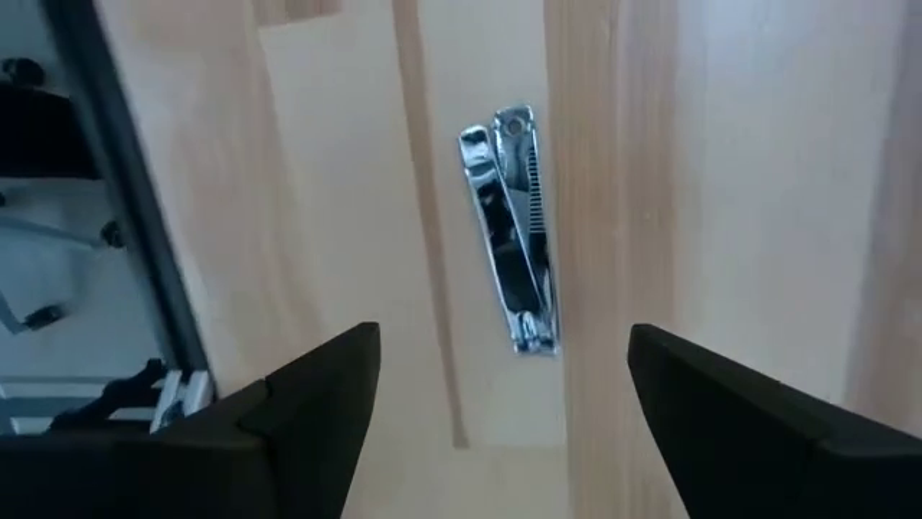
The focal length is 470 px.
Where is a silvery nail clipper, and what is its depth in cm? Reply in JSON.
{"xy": [513, 229], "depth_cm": 15.2}
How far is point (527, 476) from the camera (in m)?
0.18
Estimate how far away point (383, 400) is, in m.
0.18
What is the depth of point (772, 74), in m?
0.13
